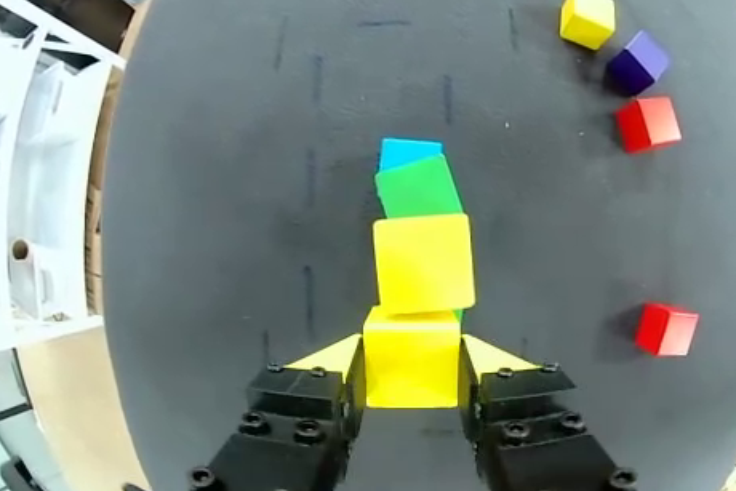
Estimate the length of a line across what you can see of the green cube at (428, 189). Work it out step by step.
True span ~ 3.0 cm
Edges: (382, 202), (453, 182)
Span in pixels = sqrt((453 - 382)**2 + (202 - 182)**2) = 74 px
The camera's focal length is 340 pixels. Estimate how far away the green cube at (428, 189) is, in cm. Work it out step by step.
Distance = focal length * true span / span in pixels = 340 * 3.0 / 74 = 13.8 cm
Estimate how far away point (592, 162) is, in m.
0.19
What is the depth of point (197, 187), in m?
0.20
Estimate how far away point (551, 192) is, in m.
0.19
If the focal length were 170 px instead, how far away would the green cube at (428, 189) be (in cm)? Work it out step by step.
Distance = focal length * true span / span in pixels = 170 * 3.0 / 74 = 6.9 cm
